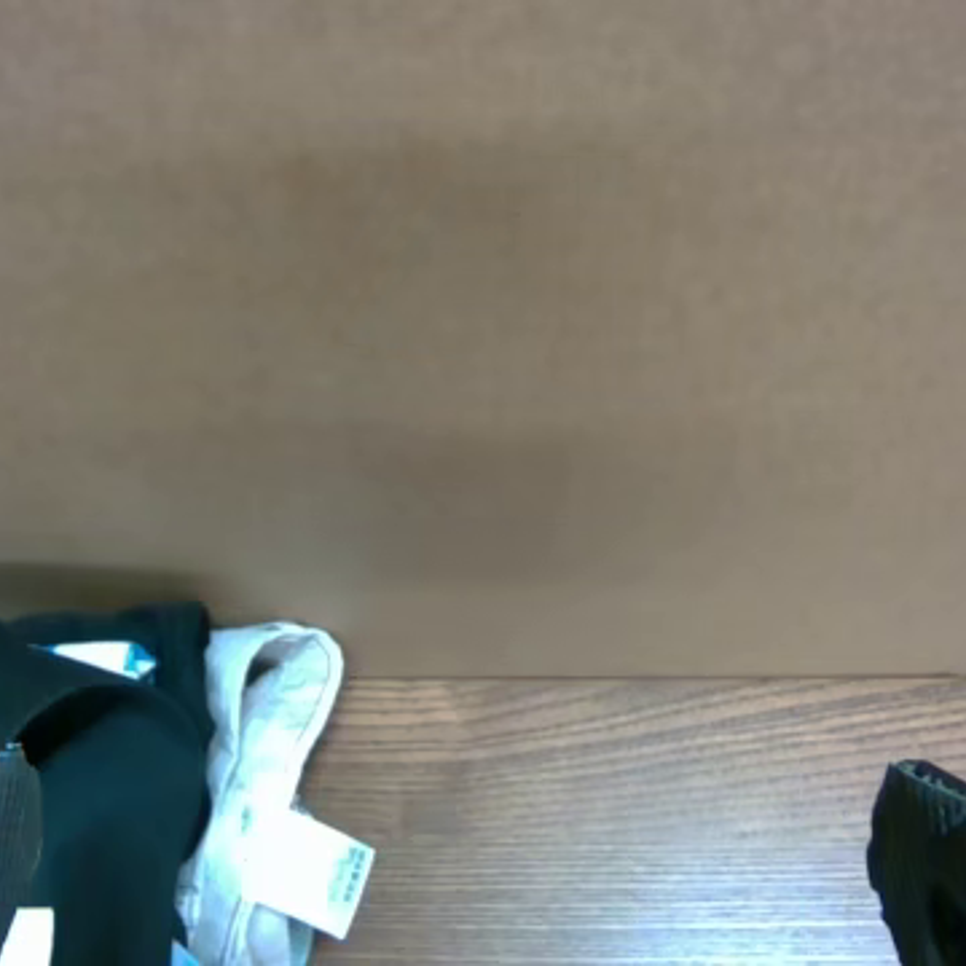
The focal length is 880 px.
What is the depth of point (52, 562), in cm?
35.4
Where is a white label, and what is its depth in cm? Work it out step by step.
Location: (309, 862)
Opposite edges: (251, 844), (361, 895)
Size in pixels = √((361 - 251)² + (895 - 844)²) = 121 px
Physical size ≈ 5.0 cm
Distance = focal length × physical size / size in pixels = 880 × 5.0 / 121 = 36.4 cm
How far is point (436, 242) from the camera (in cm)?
19.9
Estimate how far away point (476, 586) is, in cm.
36.4
